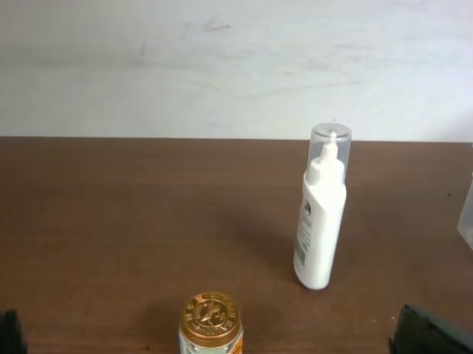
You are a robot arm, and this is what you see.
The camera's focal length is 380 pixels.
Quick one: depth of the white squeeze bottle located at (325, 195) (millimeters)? 296 mm
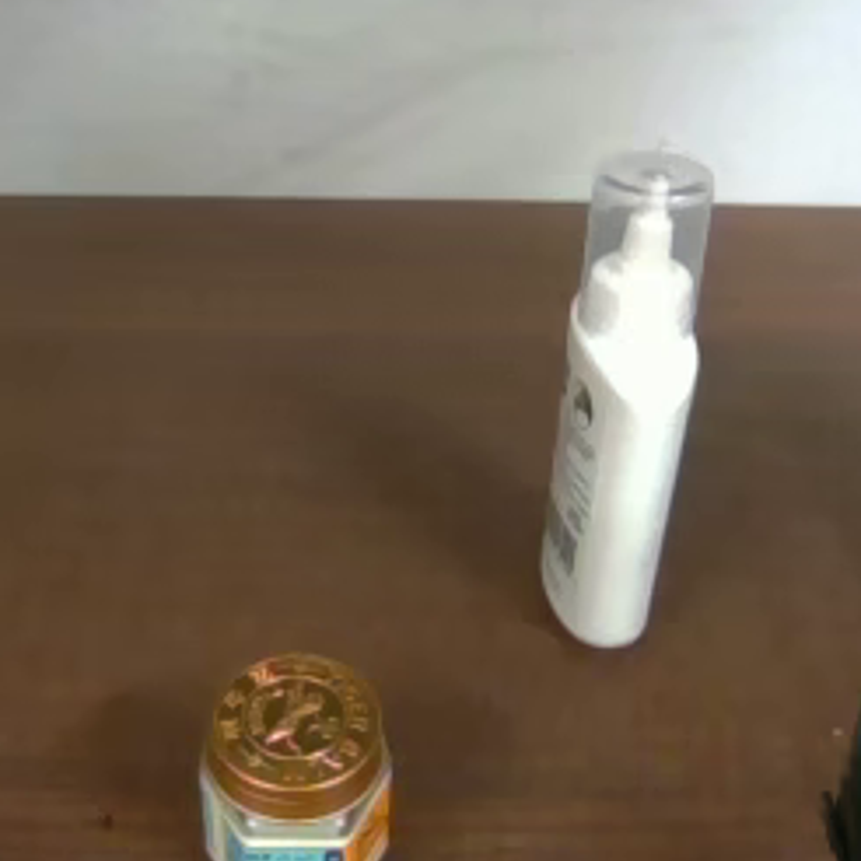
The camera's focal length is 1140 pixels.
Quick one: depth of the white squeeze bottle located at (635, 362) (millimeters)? 295 mm
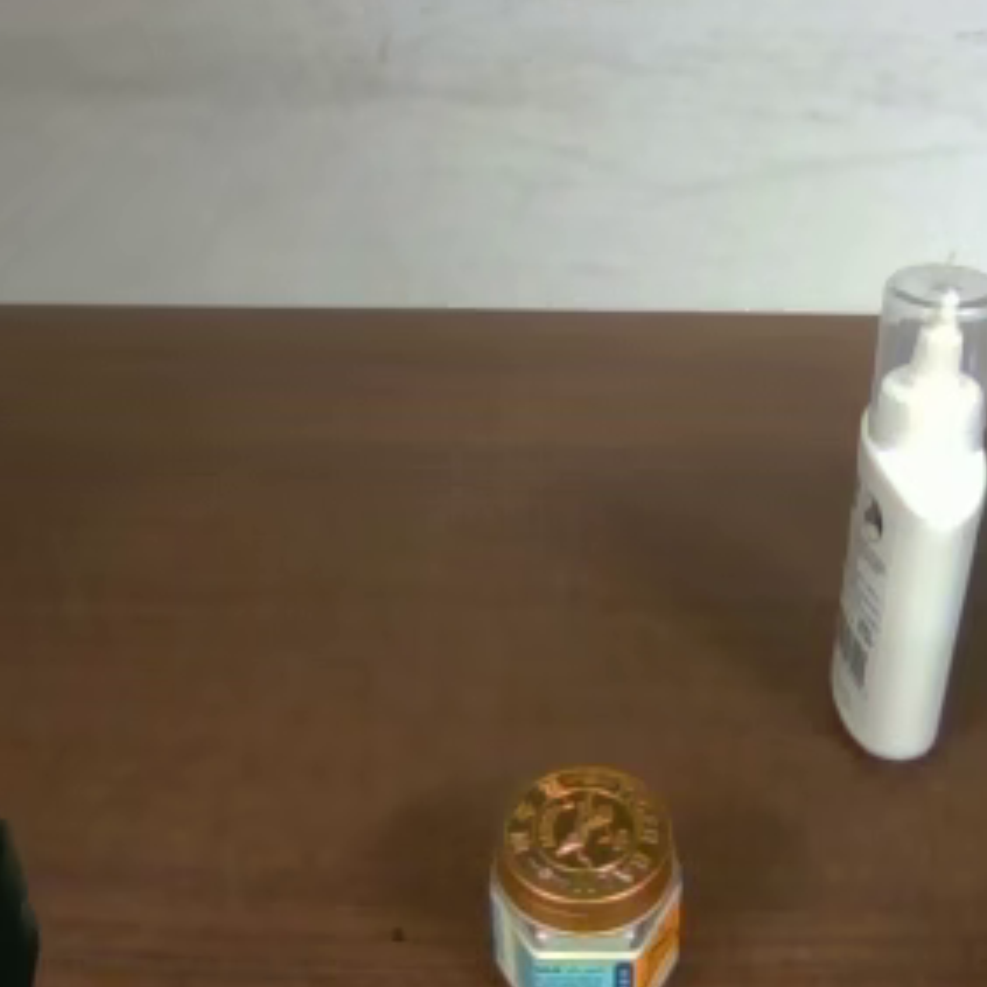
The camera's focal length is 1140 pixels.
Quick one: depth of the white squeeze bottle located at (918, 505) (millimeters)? 297 mm
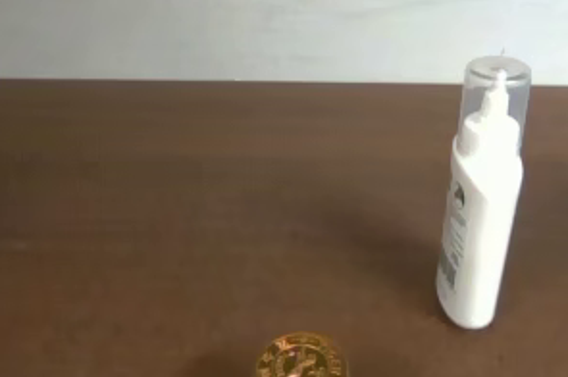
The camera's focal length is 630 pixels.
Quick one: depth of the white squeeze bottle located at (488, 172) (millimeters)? 295 mm
